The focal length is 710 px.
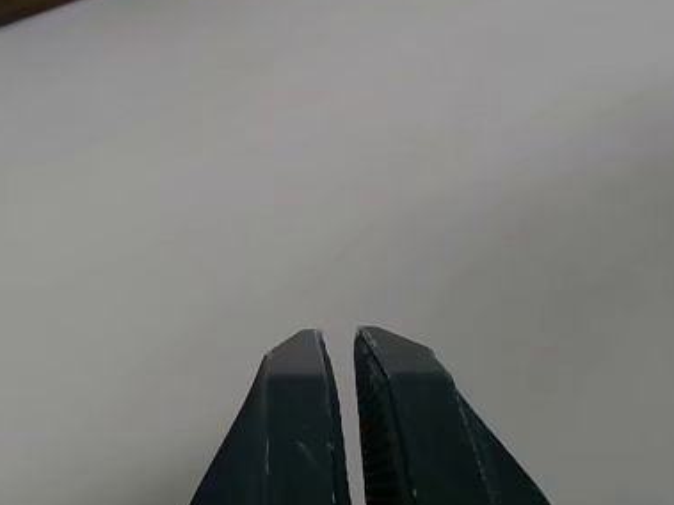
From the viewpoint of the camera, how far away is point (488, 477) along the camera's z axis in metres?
0.068

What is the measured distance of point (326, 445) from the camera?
6.9cm

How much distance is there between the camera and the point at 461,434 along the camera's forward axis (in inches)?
2.82

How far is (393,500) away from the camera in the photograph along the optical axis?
6.7 centimetres

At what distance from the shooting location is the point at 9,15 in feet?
1.350

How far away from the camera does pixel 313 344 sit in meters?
0.089

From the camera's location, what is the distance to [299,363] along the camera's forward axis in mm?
83

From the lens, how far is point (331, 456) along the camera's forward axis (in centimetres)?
6.8

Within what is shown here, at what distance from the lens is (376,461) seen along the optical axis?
7.6cm
